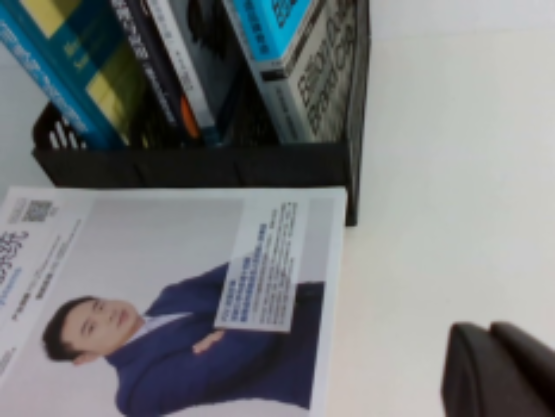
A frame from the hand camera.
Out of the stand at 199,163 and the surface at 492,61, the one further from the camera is the surface at 492,61.
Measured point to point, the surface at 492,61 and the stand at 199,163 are 33 centimetres apart.
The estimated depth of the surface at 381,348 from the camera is 36 centimetres.
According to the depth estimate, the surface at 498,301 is 37 centimetres from the camera.
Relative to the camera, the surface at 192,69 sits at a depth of 41 centimetres.
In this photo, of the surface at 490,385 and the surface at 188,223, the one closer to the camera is the surface at 490,385.
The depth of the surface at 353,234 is 43 centimetres.
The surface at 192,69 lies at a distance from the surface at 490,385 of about 36 centimetres.
